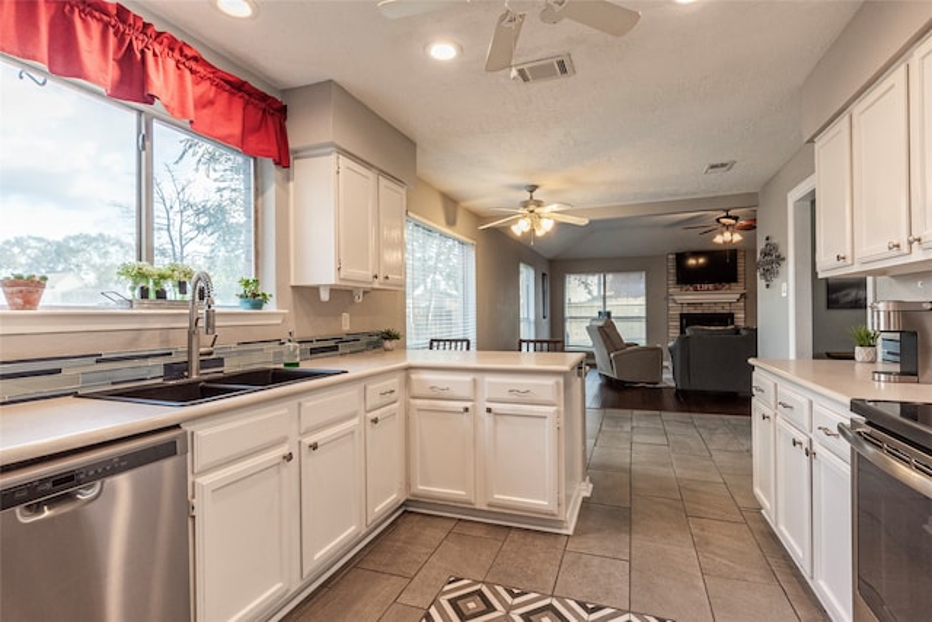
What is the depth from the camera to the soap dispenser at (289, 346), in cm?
251.6
